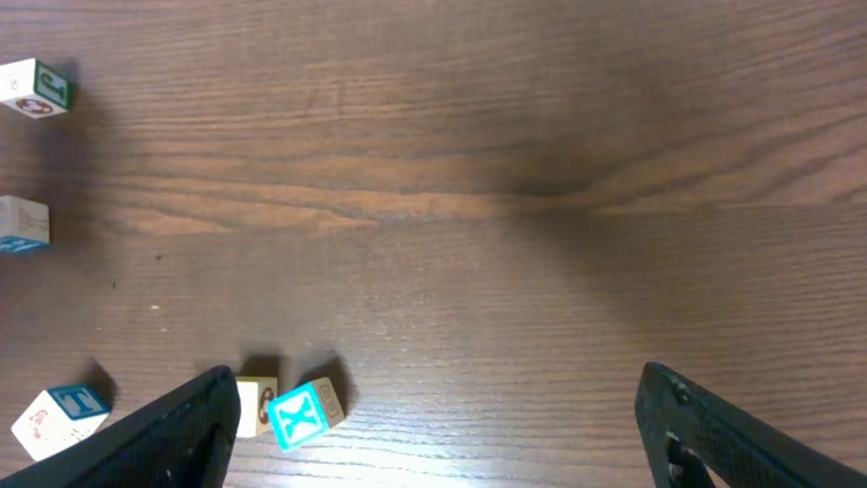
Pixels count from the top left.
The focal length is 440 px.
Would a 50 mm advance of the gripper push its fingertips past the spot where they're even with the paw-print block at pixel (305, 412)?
No.
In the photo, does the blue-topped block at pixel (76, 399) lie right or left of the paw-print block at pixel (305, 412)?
Left.
